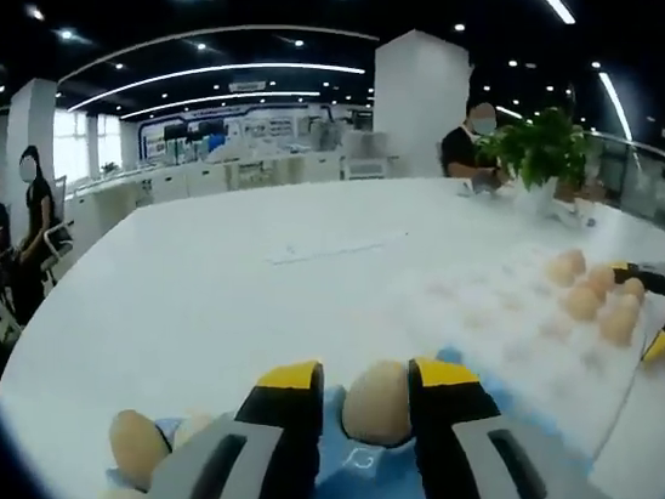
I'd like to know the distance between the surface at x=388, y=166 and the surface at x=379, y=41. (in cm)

Approximately 233.2 cm.

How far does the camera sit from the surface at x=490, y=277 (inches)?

Approximately 9.3 in.

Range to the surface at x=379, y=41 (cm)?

Approximately 302.9 cm.

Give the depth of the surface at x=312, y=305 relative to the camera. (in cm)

Approximately 26.3 cm.

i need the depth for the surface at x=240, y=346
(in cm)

Approximately 20.7 cm.

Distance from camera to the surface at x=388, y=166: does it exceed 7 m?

No.

